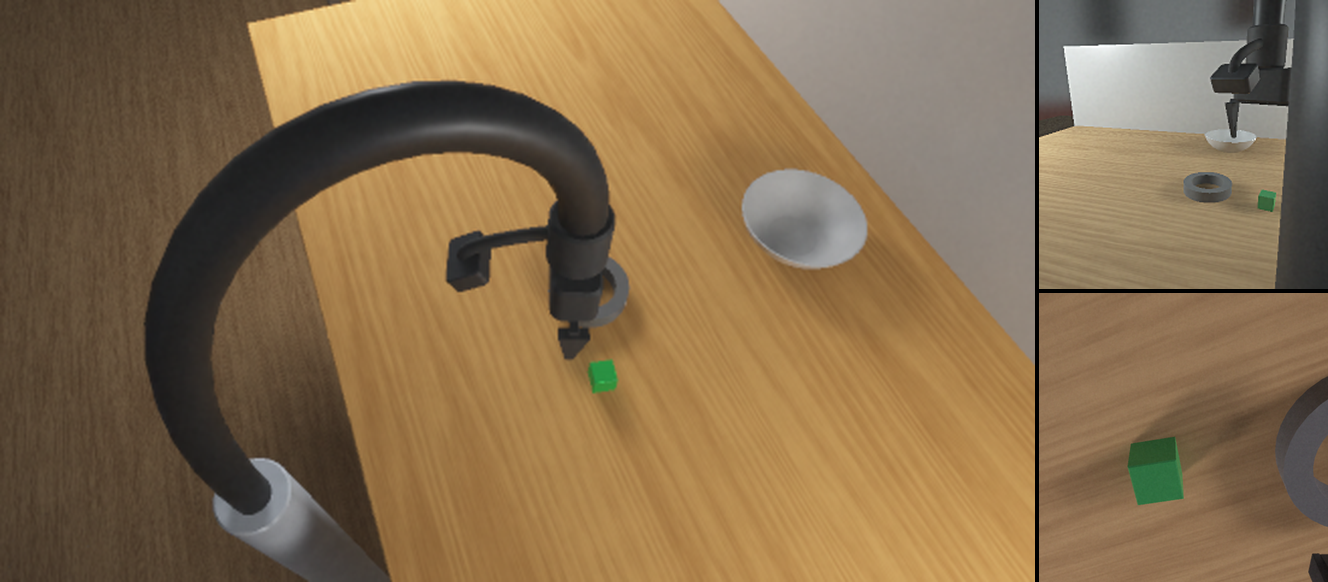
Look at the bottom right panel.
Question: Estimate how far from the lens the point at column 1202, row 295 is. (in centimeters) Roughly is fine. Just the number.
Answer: 24

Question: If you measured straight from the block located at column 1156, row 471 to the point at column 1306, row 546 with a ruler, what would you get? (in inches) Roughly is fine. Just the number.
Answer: 6

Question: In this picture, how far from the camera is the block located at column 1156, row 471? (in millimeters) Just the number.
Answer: 264

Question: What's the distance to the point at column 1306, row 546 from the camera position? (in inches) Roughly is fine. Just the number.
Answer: 13

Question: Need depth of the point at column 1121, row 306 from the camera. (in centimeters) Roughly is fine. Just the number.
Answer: 24

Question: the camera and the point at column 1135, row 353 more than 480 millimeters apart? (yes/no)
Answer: no

